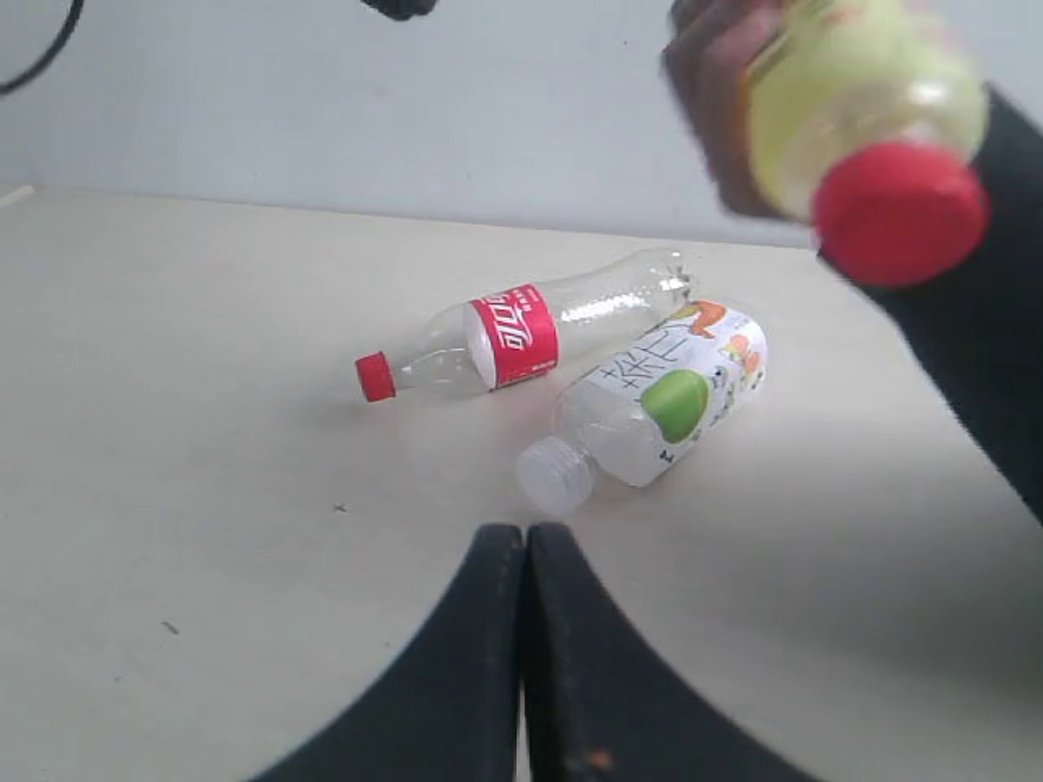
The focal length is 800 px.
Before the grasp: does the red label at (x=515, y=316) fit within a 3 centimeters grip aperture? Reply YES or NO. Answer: NO
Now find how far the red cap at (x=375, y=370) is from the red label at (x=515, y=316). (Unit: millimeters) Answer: about 100 millimeters
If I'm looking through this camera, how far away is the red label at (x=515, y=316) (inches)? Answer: about 21.4 inches
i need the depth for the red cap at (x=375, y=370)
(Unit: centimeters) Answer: about 53.0 centimeters
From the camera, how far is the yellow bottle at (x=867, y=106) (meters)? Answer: about 0.204 meters
